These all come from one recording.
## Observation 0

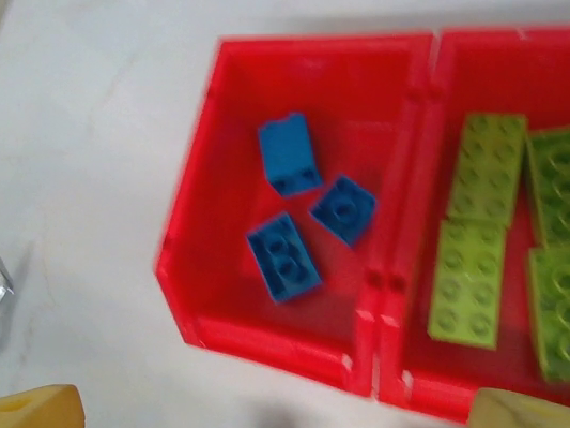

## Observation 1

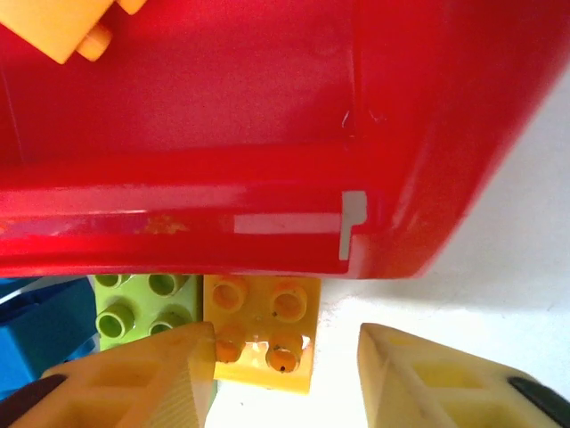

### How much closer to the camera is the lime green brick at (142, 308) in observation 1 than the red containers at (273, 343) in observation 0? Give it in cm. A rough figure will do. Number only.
13

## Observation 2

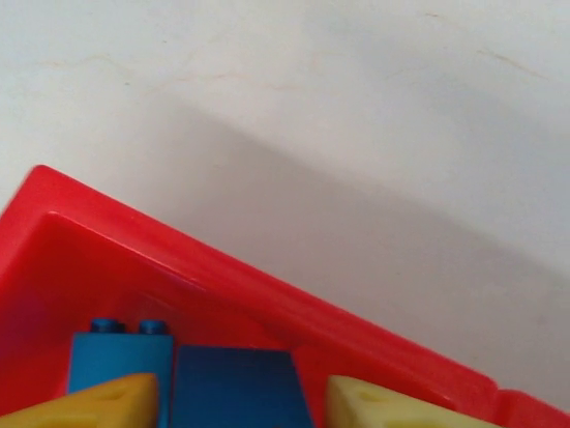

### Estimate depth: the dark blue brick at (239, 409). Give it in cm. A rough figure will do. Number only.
8

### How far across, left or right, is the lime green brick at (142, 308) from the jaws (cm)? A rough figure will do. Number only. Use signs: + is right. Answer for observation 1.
-4

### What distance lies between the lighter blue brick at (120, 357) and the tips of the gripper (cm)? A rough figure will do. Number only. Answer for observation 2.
5

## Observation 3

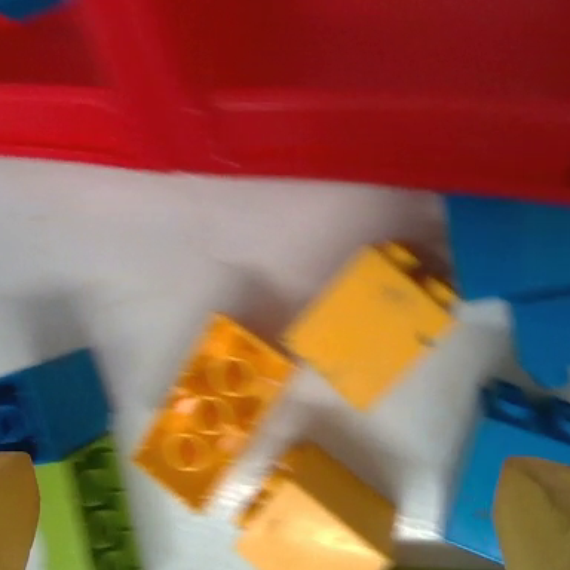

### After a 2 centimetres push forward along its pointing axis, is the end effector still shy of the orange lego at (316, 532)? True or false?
True

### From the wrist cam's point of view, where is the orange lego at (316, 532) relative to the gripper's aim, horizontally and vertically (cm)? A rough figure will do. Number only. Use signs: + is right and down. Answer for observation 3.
[+2, +7]

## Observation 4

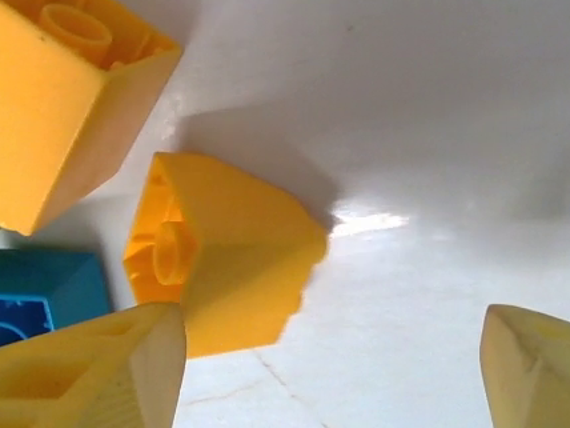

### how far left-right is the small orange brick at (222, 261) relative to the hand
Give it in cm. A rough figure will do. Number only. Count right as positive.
-2

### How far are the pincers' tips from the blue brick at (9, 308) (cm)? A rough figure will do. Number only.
8

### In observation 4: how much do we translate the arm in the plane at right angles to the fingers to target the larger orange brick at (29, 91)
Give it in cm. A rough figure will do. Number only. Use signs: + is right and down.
[-5, -4]

